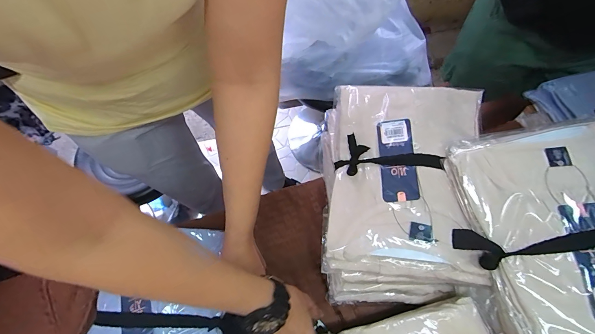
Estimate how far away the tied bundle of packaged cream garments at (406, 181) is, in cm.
45.0
